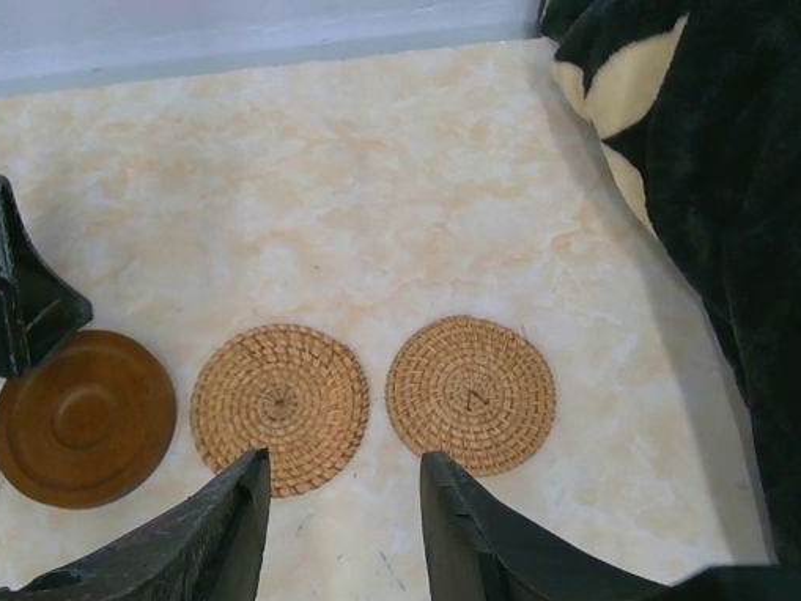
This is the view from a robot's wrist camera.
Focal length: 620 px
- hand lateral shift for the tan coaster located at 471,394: 7.0 centimetres to the right
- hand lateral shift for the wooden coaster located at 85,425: 16.0 centimetres to the left
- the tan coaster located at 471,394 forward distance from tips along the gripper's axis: 14.9 centimetres
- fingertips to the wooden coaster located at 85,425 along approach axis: 13.6 centimetres
